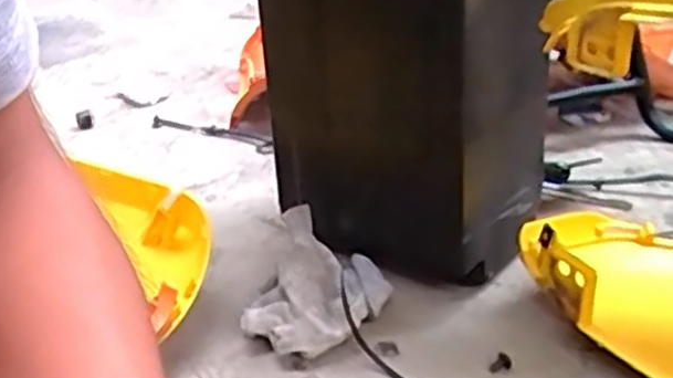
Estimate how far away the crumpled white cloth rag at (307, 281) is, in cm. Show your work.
Opposite edges: (280, 217), (383, 306)
Physical span ≈ 10.8 cm
Span in pixels = √((383 - 280)² + (306 - 217)²) = 136 px
Focal length ≈ 800 px
Distance = focal length × physical span / span in pixels = 800 × 10.8 / 136 = 63.5 cm
